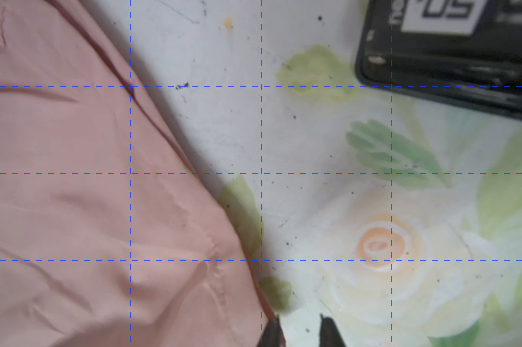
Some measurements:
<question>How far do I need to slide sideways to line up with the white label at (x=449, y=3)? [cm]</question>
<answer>right by 4.1</answer>
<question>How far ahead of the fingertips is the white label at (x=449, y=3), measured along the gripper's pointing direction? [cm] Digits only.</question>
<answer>1.9</answer>
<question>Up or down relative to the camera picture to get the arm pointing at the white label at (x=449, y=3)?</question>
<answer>up</answer>
